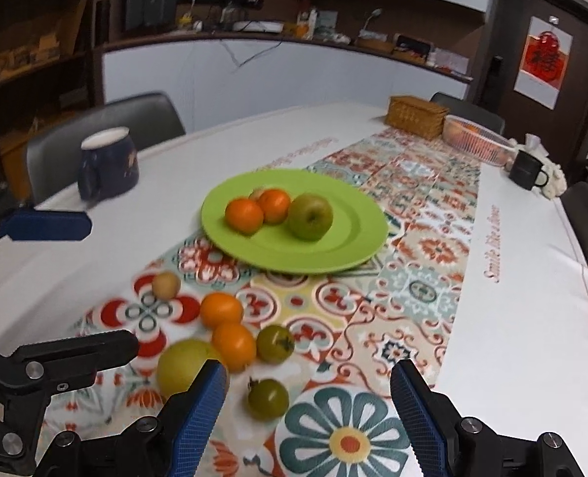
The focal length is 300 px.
distance from camera to the dark blue mug at column 109, row 165 = 36.3 cm
the green plate at column 344, row 243 range from camera = 33.3 cm
depth at the big yellow-green apple at column 186, row 367 = 16.2 cm
point column 289, row 67 depth (from camera) = 150.7 cm
larger camera distance point column 403, row 391 or point column 212, row 300 = point column 212, row 300
Euclidean distance point column 508, row 238 to the dark blue mug at column 109, row 165 = 62.9 cm
point column 315, row 265 camera range = 28.2 cm
further back: point column 315, row 341 or point column 508, row 238 = point column 508, row 238
